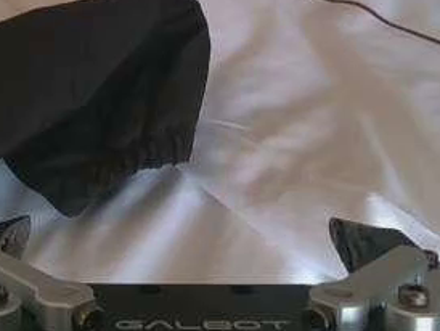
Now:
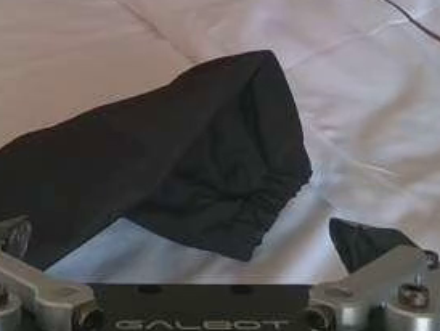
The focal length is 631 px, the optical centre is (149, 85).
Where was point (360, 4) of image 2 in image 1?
out of view
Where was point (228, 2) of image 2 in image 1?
out of view
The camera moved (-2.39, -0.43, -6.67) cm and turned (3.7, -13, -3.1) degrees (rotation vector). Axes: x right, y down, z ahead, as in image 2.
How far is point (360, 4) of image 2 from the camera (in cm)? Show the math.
In image 1: out of view, so can't triangulate
Depth by eye ~ 62.4 cm
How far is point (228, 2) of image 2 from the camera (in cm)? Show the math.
In image 1: out of view, so can't triangulate
Depth by eye ~ 65.2 cm
